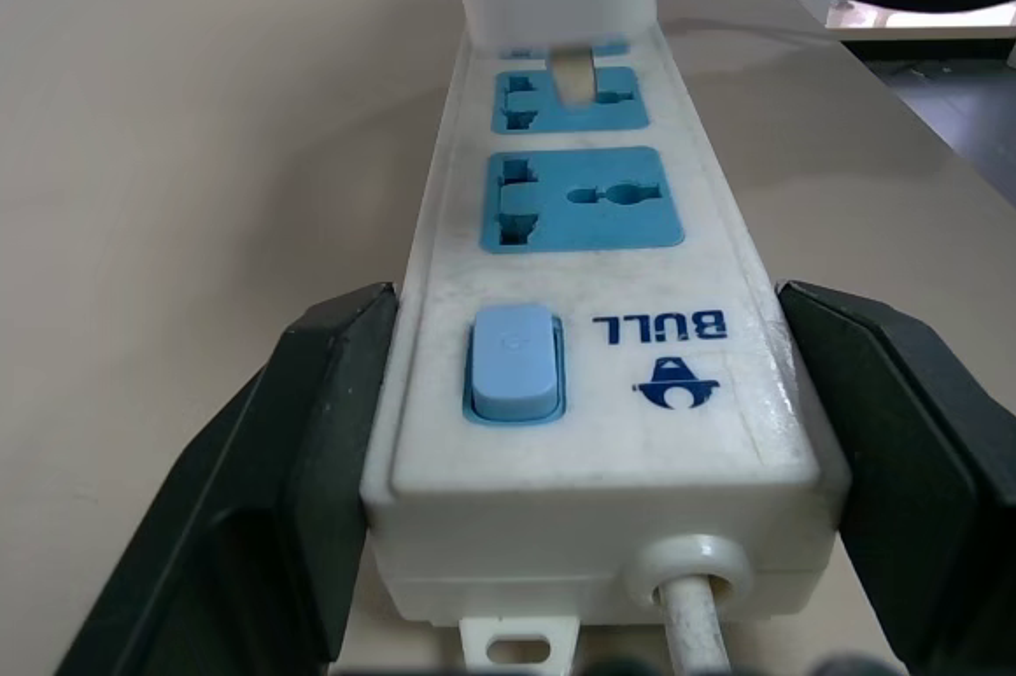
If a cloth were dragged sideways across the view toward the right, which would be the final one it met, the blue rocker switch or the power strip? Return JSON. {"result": "the power strip"}
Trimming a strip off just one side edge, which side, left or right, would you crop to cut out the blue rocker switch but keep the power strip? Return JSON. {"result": "left"}
